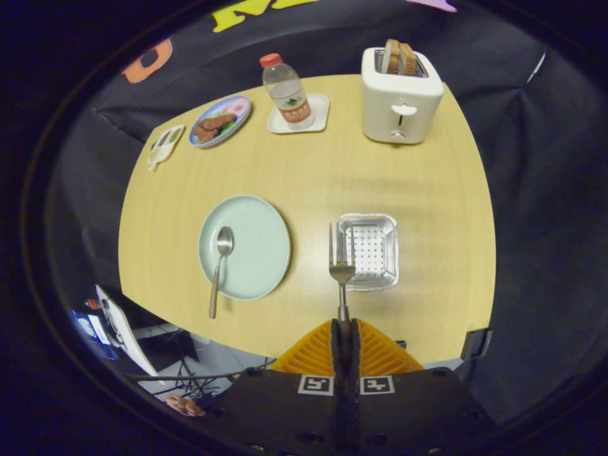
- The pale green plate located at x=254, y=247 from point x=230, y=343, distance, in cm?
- ~25.5 centimeters
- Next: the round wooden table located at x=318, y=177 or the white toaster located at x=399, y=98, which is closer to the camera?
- the white toaster
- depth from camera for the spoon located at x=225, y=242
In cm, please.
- ~37.6 centimeters
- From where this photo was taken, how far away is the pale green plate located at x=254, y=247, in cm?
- ~36.9 centimeters
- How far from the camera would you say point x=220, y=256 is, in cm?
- ~37.7 centimeters
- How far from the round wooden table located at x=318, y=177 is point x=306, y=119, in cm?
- ~15.2 centimeters
